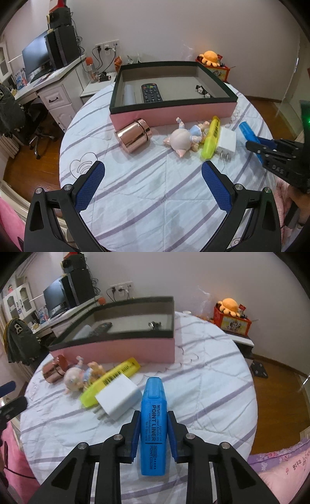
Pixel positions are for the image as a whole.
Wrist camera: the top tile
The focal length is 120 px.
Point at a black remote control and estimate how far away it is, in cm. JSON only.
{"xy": [151, 92], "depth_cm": 29.4}
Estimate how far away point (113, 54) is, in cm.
96.8
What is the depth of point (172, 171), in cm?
18.0
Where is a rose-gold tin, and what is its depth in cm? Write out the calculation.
Pixel: (134, 135)
Edge pixels: (121, 143), (148, 126)
Size in pixels = √((148 - 121)² + (143 - 126)²) = 32 px
Actual size ≈ 5.3 cm
Distance from the camera = focal length · actual size / size in pixels = 120 · 5.3 / 32 = 19.9 cm
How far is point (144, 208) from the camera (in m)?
0.140
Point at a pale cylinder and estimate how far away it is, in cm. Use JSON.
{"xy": [129, 95], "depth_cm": 27.9}
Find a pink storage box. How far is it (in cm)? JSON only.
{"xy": [172, 114], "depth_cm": 22.8}
